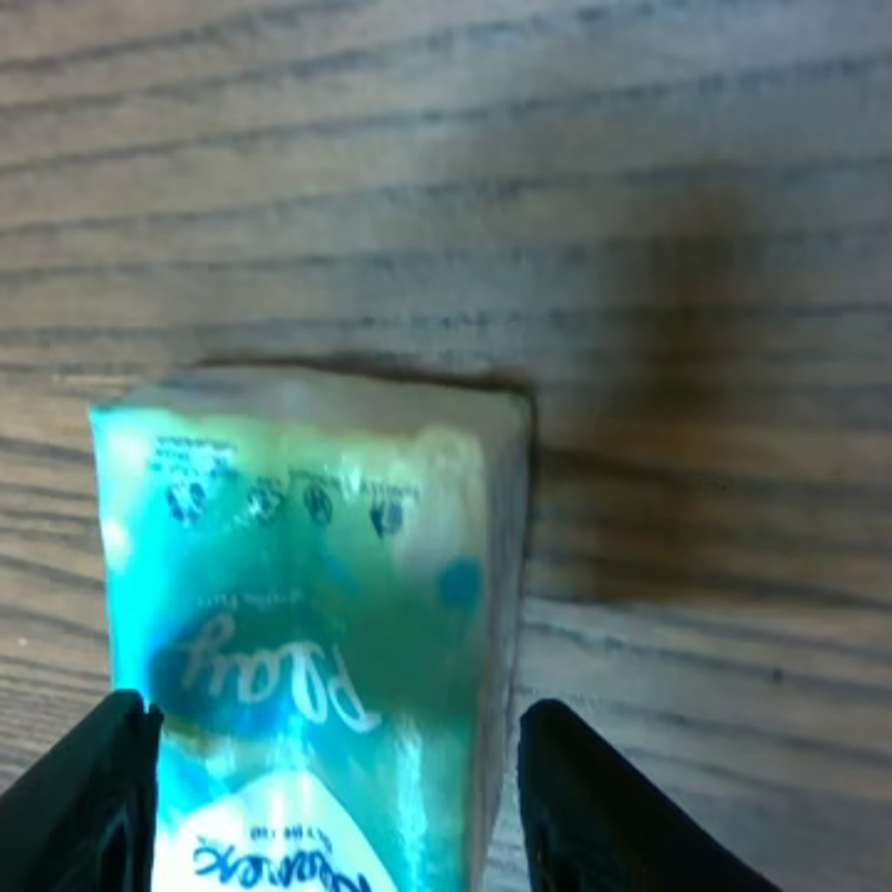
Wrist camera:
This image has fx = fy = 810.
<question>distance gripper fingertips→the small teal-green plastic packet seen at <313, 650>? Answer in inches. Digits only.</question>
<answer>0.6</answer>
